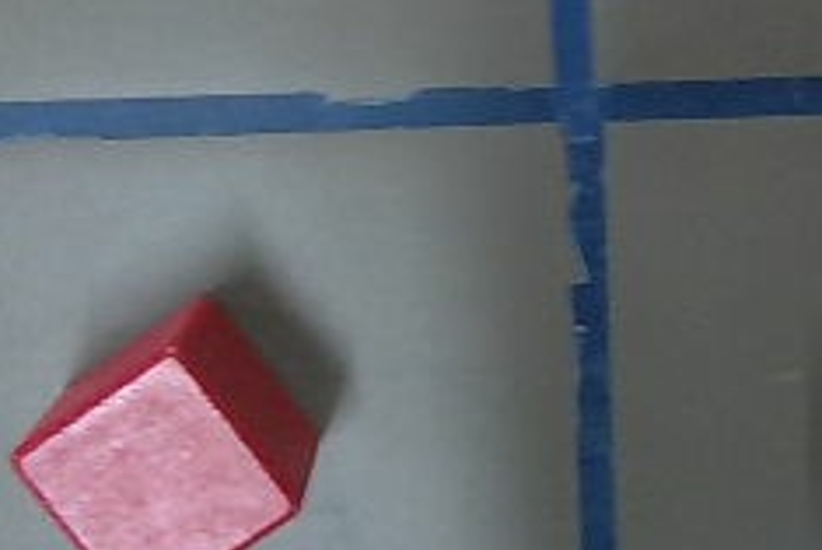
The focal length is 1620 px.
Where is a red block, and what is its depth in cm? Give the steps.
Pixel: (173, 457)
Opposite edges: (69, 535), (276, 379)
Apparent span = sqrt((276 - 69)**2 + (535 - 379)**2) = 259 px
True span ~ 6.4 cm
Depth = focal length * true span / apparent span = 1620 * 6.4 / 259 = 40.0 cm
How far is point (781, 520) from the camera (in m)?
0.435
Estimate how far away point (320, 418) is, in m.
0.424
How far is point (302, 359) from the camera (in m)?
0.420
